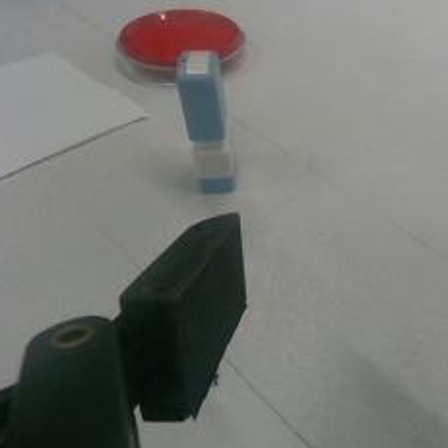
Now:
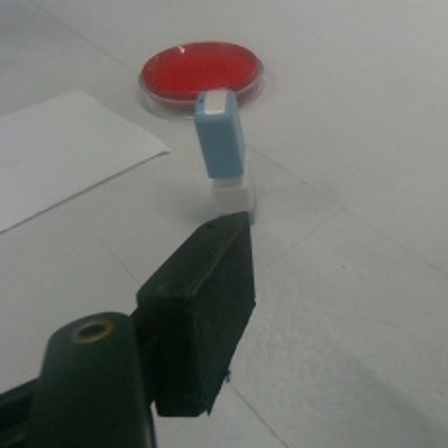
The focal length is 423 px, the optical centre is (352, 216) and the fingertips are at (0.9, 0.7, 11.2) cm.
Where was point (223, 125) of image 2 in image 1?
[205, 85]
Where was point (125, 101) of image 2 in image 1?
[101, 66]
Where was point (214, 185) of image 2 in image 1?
[195, 148]
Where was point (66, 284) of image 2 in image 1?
[42, 244]
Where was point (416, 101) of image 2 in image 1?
[399, 79]
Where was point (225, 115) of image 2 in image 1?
[208, 75]
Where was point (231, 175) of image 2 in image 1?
[213, 138]
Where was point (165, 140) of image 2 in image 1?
[144, 106]
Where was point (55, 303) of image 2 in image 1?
[30, 263]
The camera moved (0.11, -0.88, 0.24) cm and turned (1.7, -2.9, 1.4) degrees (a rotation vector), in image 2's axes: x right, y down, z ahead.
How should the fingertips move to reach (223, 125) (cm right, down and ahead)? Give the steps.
Match in image 1: (205, 85)
Lens distortion: small
Corrected for the turn = (205, 85) rotated by (-1.7, 2.9, -1.4) degrees = (227, 104)
Disparity in y = 104 - 125 = -21 px
Pixels from centre = 104 - 216 = -112 px
Depth = (focal length * move down - pixels from centre * move ahead) / disparity = (423 * (-0.88) - (-112) * 0.24) / (-21) = (-372.24 - (-26.88)) / (-21) = -345.36 / (-21) = 16.4 cm
Right of the camera = (x - centre x) * depth / focal length = (223 - 352) * 16.4 / 423 = -5.0 cm
Down from the camera = (y - centre y) * depth / focal length = (125 - 216) * 16.4 / 423 = -3.5 cm
Offset = (right, down, depth) - fingertips = (-5.0, -3.5, 16.4) - (0.9, 0.7, 11.2) = (-5.9, -4.2, 5.2) cm
Is that point where the fingertips would close? no
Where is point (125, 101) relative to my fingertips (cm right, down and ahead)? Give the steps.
Match in image 1: (101, 66)
Lens distortion: small, but there's too little parallax to triangulate reliably
Depth by eye: about 27.7 cm
Right of the camera: about -15.0 cm
Down from the camera: about -7.6 cm
Offset = (right, down, depth) - fingertips = (-15.0, -7.6, 27.7) - (0.9, 0.7, 11.2) = (-15.9, -8.3, 16.5) cm
Is that point where the fingertips would close? no
